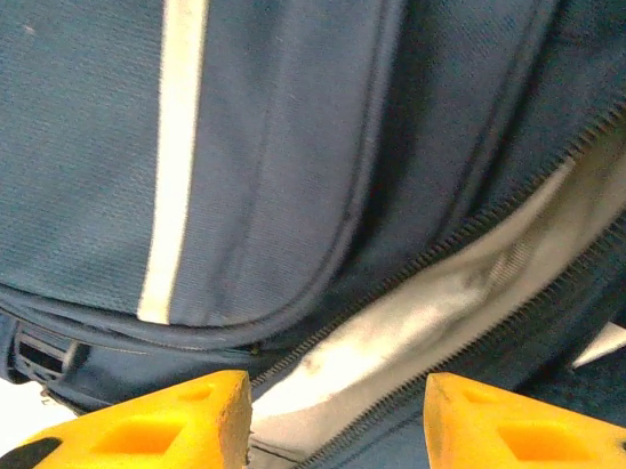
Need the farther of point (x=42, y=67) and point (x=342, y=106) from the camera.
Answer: point (x=42, y=67)
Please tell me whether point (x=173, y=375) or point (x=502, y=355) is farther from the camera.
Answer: point (x=173, y=375)
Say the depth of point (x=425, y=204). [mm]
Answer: 127 millimetres
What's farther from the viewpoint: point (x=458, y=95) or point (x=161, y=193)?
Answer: point (x=161, y=193)
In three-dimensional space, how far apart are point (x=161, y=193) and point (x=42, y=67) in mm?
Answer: 53 millimetres
